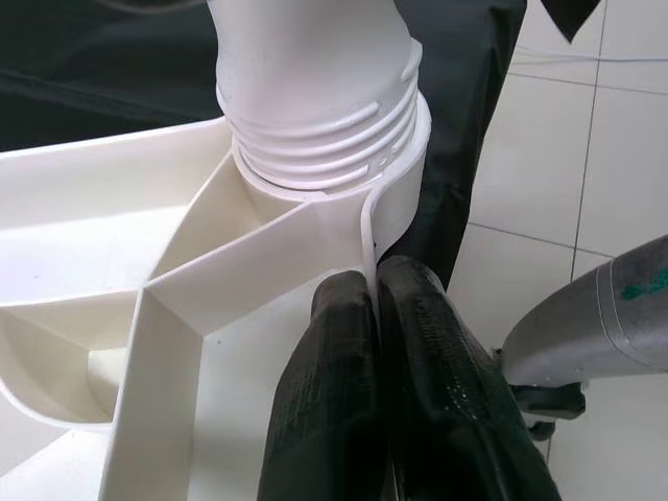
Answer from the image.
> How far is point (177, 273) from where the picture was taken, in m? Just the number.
0.136
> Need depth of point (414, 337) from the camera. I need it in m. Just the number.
0.064
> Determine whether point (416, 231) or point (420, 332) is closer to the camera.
point (420, 332)
